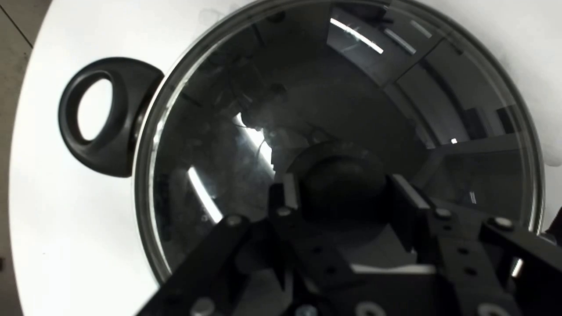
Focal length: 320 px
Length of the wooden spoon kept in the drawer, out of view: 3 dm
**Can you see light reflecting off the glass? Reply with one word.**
Yes

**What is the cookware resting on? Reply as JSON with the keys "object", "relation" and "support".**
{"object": "pot", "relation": "on", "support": "white surface"}

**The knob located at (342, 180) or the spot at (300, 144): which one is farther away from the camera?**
spot at (300, 144)

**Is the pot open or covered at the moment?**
The pot is covered with a lid.

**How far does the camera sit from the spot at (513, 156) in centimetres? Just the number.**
20.0

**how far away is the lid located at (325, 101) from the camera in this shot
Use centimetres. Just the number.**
20.8

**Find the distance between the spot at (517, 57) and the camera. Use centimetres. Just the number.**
28.9

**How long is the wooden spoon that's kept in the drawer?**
3 dm

